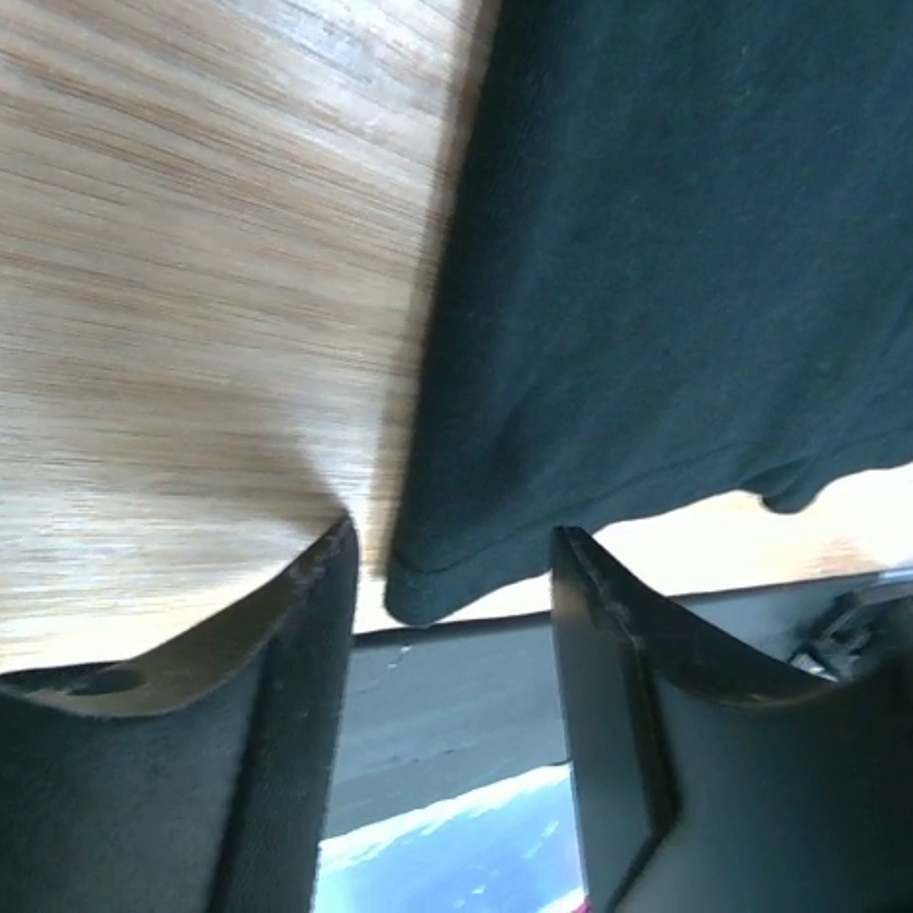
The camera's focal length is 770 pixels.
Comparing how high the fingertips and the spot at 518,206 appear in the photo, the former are lower.
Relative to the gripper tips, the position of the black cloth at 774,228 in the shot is higher.
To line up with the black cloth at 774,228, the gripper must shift right.
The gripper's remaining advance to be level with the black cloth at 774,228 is 4cm.
